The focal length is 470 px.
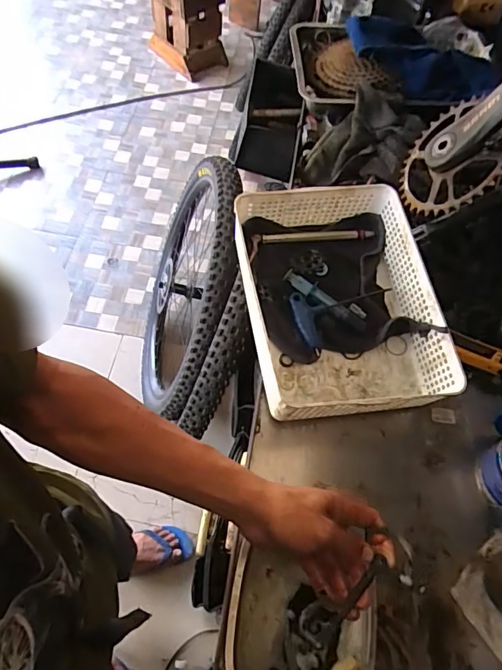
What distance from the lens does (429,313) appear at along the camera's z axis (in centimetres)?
66.0

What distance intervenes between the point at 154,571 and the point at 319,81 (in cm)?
124.4

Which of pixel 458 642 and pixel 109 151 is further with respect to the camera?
pixel 109 151

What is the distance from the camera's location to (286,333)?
2.226ft

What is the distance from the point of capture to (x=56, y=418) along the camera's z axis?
1.348 ft

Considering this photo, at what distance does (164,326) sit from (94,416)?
4.033 ft

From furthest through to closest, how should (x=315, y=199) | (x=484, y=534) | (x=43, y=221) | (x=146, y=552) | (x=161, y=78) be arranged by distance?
(x=161, y=78), (x=43, y=221), (x=146, y=552), (x=315, y=199), (x=484, y=534)

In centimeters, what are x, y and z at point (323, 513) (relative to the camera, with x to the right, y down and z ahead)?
(6.5, 16.5, 43.9)

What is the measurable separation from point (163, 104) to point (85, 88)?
1.313 feet

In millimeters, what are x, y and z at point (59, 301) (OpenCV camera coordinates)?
(-717, -124, 1702)

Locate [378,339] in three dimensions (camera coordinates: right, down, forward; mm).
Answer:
(181, 7, 695)

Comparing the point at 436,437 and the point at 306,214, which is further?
the point at 306,214

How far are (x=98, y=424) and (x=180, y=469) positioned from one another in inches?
3.41

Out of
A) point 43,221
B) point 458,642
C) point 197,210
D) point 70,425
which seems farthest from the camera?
point 43,221

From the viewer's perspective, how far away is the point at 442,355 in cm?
64.6

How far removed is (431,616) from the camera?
0.549 metres

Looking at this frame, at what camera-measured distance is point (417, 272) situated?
2.234 feet

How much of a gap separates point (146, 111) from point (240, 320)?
170.8 centimetres

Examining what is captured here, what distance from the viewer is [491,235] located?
0.830 meters

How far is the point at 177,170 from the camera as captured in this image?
2.080m

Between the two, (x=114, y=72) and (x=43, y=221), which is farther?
(x=114, y=72)

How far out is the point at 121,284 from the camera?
5.691 ft

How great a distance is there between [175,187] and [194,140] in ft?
0.955
